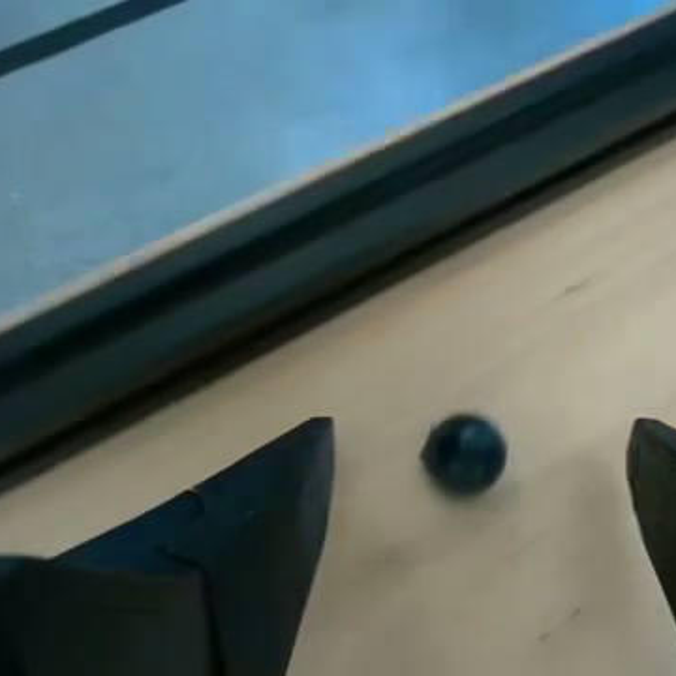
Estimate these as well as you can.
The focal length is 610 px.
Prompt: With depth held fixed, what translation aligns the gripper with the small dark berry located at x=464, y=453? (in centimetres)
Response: 0.2 centimetres left / 0.0 centimetres down

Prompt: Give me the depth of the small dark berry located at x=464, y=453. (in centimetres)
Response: Approximately 10.9 centimetres

